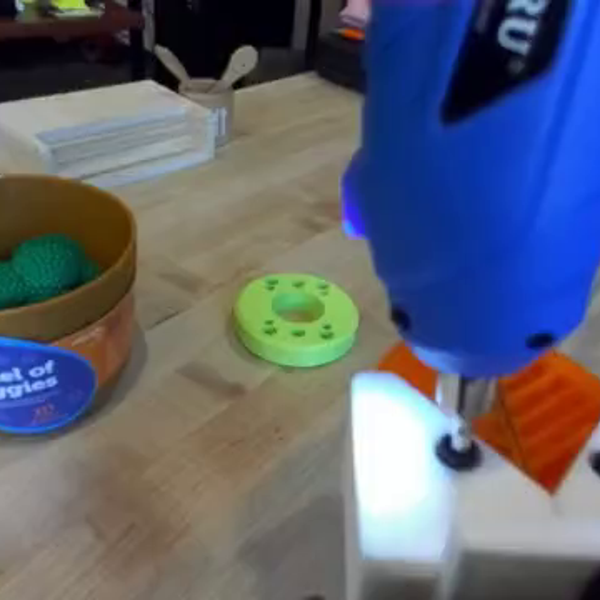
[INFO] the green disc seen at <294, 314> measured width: 0.086m
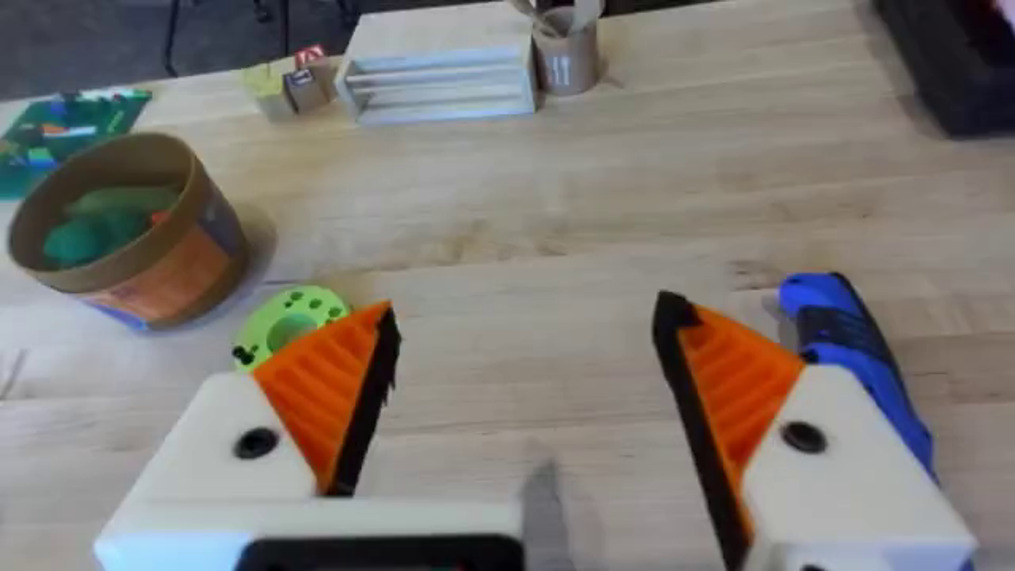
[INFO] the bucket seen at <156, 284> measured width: 0.160m
